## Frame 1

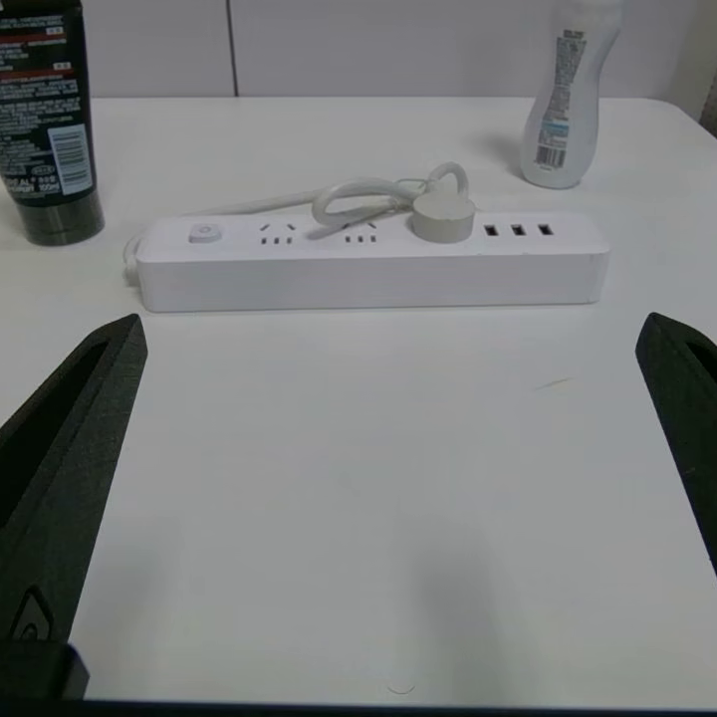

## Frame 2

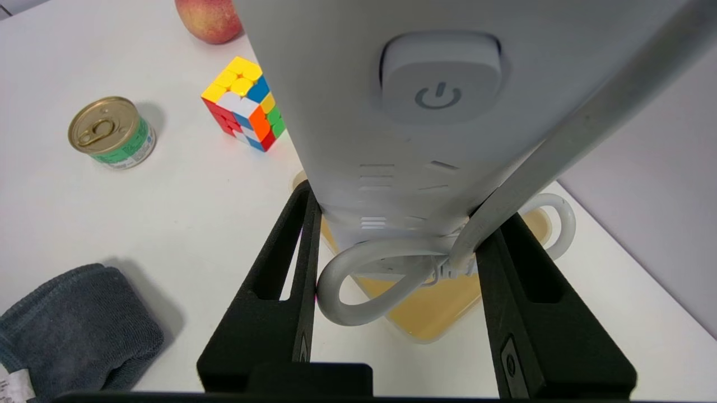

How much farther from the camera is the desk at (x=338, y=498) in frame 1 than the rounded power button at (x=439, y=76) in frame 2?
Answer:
0.184 m
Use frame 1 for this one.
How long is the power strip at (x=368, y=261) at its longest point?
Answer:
Roughly 0.239 m
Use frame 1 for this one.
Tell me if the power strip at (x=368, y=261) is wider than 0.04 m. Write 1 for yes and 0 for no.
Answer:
1
